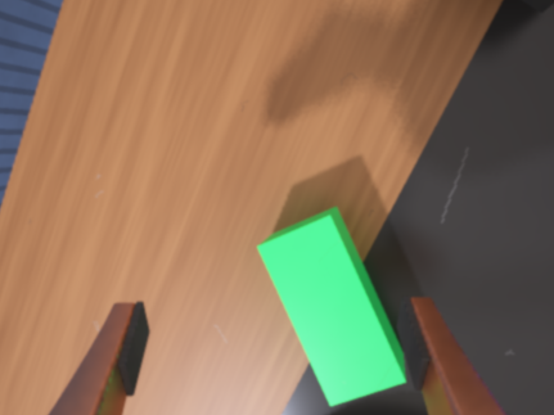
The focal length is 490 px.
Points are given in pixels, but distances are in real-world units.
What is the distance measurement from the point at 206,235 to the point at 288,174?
0.048 m

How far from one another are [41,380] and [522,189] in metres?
0.247

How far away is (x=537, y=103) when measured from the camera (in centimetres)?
19.0

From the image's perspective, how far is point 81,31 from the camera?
0.225 metres

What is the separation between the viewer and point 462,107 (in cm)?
19.6

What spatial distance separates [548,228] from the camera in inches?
7.67

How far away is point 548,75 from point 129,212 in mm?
186

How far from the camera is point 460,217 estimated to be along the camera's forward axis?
201 mm

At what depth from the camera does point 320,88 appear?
20.6cm

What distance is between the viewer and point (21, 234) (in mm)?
247

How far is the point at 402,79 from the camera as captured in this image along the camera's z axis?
0.653 ft

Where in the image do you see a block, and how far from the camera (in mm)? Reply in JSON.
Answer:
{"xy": [333, 307], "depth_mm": 191}

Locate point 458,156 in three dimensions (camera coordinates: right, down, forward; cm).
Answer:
(7.3, -2.1, 19.8)

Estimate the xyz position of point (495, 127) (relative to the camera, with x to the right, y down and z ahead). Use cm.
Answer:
(8.5, -3.1, 19.4)

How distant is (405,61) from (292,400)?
0.514ft
